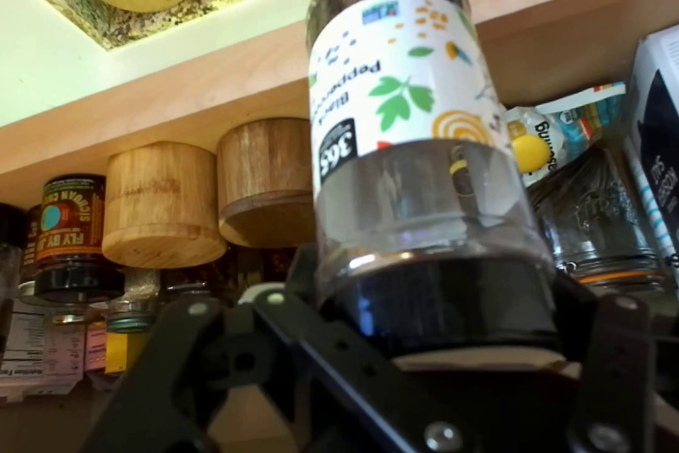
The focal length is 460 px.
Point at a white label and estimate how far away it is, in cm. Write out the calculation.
Location: (398, 74)
Edge pixels: (310, 104), (486, 67)
Span in the image = √((486 − 310)² + (104 − 67)²) = 180 px
Actual span ≈ 6.3 cm
Depth = focal length × actual span / span in the image = 460 × 6.3 / 180 = 16.1 cm
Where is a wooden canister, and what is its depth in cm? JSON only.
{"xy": [161, 214], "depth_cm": 30.9}
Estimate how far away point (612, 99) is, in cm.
31.3
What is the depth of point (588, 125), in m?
0.34
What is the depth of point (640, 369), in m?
0.09
